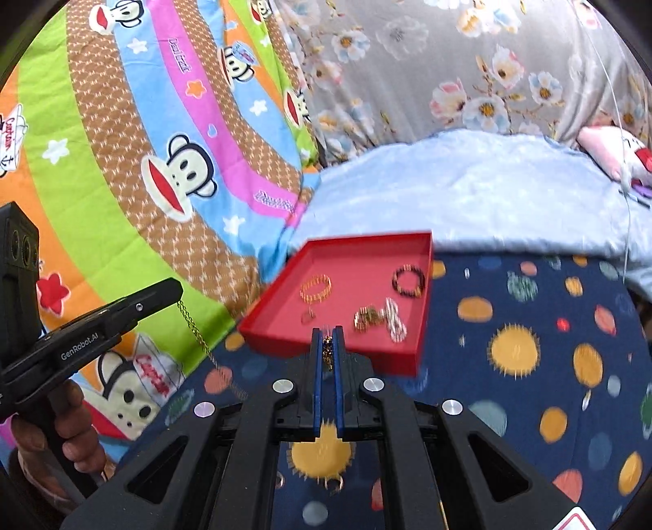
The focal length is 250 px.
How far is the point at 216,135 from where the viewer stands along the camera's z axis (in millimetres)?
560

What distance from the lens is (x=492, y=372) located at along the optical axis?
0.21 metres

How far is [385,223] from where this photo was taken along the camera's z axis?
489 mm

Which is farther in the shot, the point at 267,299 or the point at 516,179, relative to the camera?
the point at 516,179

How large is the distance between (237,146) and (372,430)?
76.6 cm

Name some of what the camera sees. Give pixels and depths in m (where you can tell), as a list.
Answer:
- pale blue cover (468,195): 0.493 m
- small ring (309,316)
- bright striped cartoon blanket (122,171): 0.353 m
- gold bangle (315,289)
- dark bead bracelet (408,281)
- thin gold chain (197,334)

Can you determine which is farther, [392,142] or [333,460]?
[392,142]

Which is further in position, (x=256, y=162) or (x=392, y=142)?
(x=392, y=142)

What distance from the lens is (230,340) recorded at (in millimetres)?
387

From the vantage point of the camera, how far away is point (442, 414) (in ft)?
0.20

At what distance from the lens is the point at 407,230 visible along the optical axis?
1.448ft

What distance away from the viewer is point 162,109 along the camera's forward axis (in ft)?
1.37

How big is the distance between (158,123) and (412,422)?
26.97 inches

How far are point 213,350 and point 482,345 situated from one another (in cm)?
39.6

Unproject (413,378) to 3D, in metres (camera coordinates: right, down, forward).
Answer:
(0.093, 0.112, 0.247)

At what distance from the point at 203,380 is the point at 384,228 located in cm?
41.7

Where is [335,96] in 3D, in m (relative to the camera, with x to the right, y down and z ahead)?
(0.035, -0.815, 0.948)

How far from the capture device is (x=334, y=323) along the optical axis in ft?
1.18
